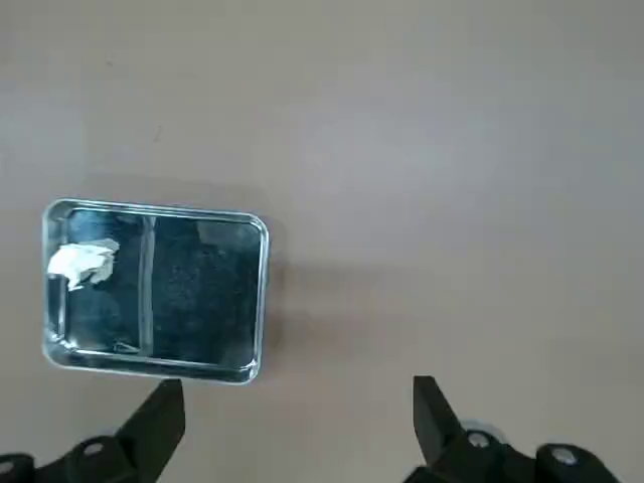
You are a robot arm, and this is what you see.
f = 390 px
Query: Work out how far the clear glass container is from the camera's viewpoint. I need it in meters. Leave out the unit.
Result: 0.463
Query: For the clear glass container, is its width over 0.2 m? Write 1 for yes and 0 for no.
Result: 1
